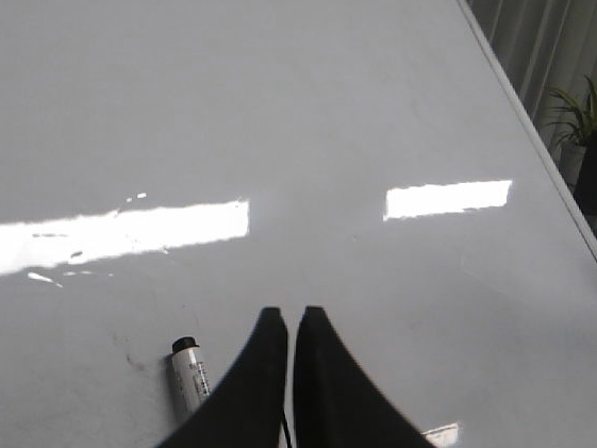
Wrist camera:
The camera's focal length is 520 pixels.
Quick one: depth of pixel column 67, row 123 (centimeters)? 33 cm.
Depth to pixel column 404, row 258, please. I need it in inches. 17 in.
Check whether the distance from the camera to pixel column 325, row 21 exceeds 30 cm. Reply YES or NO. YES.
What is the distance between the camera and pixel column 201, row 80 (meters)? 0.41 m.
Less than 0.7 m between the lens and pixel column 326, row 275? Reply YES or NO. YES.
